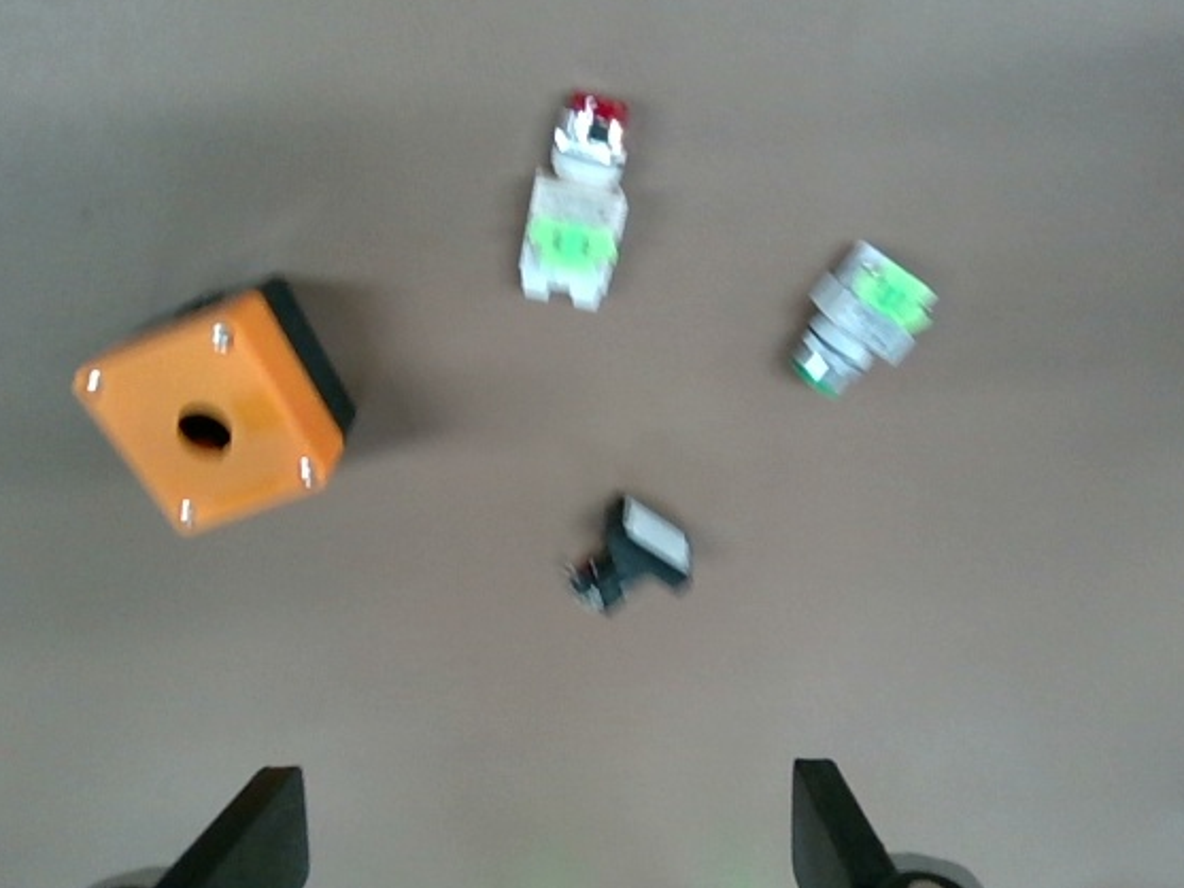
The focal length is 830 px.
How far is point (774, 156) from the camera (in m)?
0.351
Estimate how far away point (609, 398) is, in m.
0.402
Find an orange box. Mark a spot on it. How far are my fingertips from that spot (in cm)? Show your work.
Where the fingertips would meet: pixel (554, 781), depth ≈ 16.4 cm
Orange box: pixel (224, 406), depth ≈ 32.6 cm
Forward = object depth − fingertip depth = 32.6 − 16.4 = 16.2 cm
Right of the fingertips ≈ -14.2 cm
Down from the fingertips ≈ -8.7 cm
Distance = √(forward² + right² + down²) = √(16.2² + (-14.2)² + (-8.7)²) = 23.2 cm
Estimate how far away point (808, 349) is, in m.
0.374
